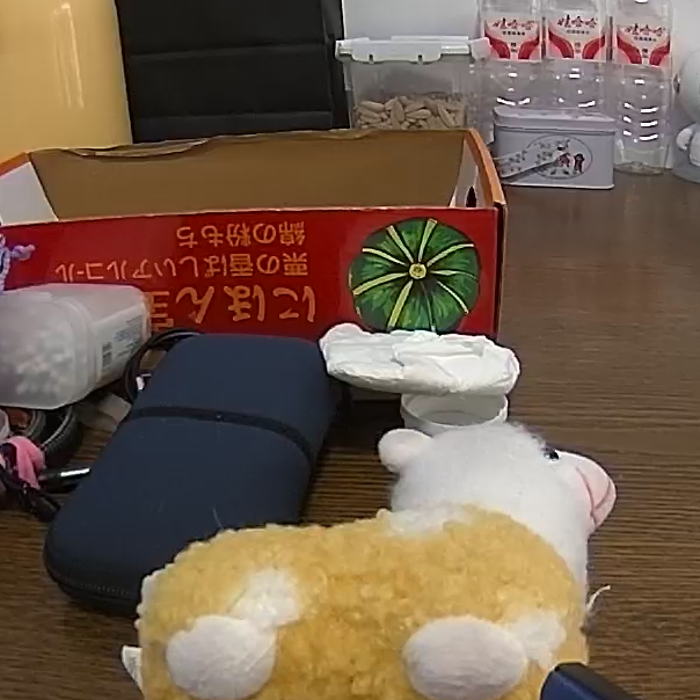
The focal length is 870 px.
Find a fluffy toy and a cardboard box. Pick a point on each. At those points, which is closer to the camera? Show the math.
Fluffy toy: at (399, 640), depth ≈ 16.9 cm
Cardboard box: at (303, 232), depth ≈ 37.7 cm
Compare the depths: 16.9 < 37.7
Answer: fluffy toy
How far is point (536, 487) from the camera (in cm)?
21.0
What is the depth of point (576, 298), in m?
0.456
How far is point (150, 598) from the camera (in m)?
0.196
